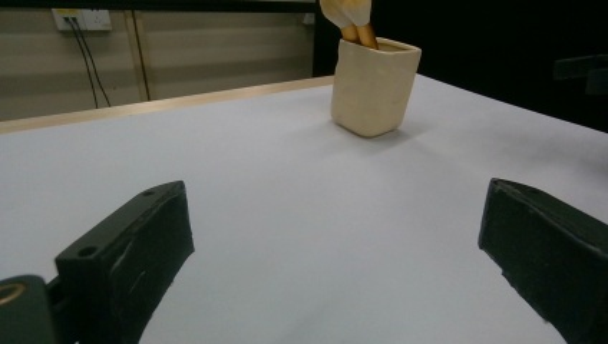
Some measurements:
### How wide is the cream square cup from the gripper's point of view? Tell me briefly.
Around 9.8 cm across.

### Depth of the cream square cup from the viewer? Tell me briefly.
Around 35.5 cm.

